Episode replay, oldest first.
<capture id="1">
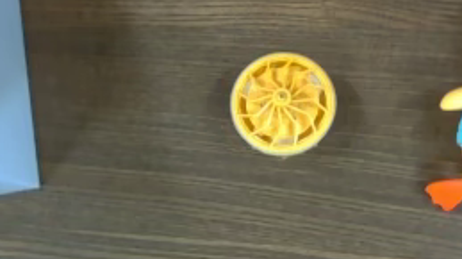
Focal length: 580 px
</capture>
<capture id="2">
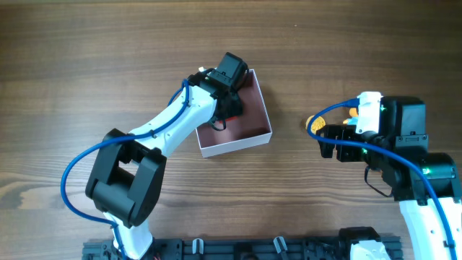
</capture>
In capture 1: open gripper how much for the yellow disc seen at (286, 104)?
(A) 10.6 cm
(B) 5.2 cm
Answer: B
